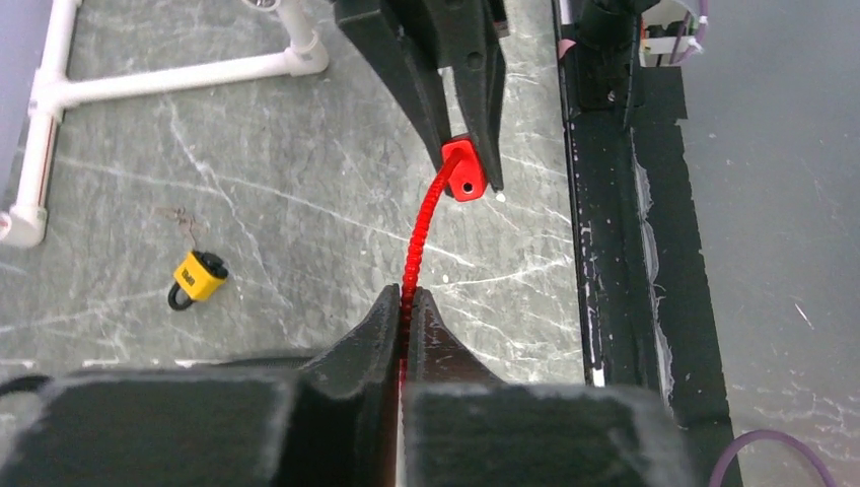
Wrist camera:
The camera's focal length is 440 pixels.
**Question:** would 10 centimetres of forward travel leave the gripper short of the padlock
(Y/N)
**Answer:** Y

**Question:** From the wrist camera, does the padlock show up left or right of the gripper? Tell me briefly.
**Answer:** With the gripper as reference, the padlock sits to the left.

